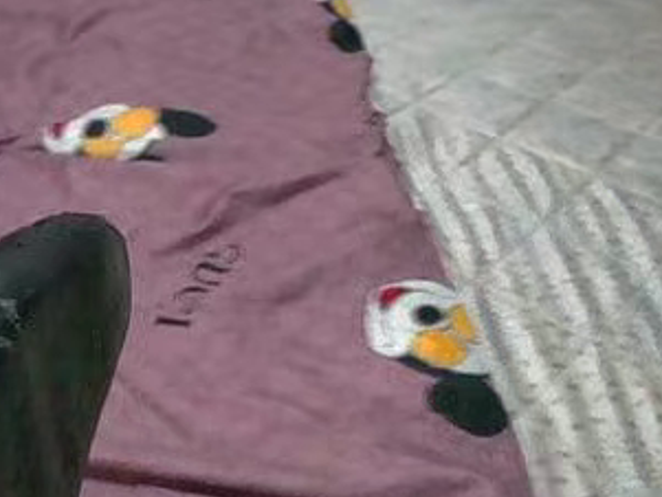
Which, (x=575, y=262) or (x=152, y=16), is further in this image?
(x=152, y=16)

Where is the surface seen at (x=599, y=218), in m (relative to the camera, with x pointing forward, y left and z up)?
(0.706, -0.214, 0.024)

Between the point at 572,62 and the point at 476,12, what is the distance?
14.1cm

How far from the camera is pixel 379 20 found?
3.146ft

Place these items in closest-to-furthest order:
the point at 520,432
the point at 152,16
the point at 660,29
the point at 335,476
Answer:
the point at 335,476 → the point at 520,432 → the point at 152,16 → the point at 660,29

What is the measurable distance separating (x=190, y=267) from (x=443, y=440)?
20.9 centimetres

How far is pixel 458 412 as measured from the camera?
516 mm

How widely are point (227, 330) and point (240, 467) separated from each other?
0.351ft

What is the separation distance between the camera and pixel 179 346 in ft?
1.774

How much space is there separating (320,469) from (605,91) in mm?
558

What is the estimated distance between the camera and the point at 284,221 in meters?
0.638

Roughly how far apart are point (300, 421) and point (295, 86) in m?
0.375

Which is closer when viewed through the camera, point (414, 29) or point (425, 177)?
point (425, 177)

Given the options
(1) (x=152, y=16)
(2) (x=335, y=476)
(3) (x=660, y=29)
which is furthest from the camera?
(3) (x=660, y=29)

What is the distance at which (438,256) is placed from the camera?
65.0cm

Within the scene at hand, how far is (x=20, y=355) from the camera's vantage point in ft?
0.237

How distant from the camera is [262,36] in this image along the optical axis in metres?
0.852

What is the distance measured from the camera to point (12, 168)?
68.1 cm

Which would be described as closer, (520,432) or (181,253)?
(520,432)

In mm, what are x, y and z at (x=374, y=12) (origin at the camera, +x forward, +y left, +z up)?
(978, -49, 261)

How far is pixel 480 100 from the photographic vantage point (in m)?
0.840

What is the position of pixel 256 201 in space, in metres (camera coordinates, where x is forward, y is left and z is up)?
(0.652, 0.054, 0.034)

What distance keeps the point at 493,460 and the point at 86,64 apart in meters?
0.522
